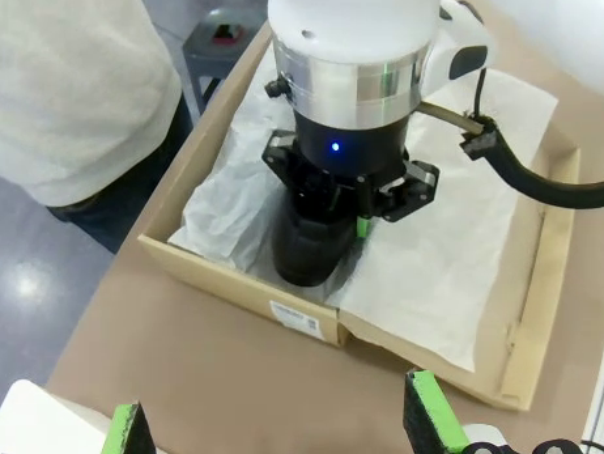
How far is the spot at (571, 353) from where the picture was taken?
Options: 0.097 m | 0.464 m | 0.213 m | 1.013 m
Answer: 0.464 m
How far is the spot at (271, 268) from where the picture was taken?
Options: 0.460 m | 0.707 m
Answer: 0.460 m
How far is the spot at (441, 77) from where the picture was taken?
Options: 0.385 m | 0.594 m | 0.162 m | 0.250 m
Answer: 0.250 m
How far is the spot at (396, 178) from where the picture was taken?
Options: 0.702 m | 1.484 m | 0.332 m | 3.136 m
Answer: 0.332 m
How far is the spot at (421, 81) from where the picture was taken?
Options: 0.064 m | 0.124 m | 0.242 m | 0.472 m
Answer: 0.242 m
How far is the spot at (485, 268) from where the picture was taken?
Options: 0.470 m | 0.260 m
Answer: 0.470 m
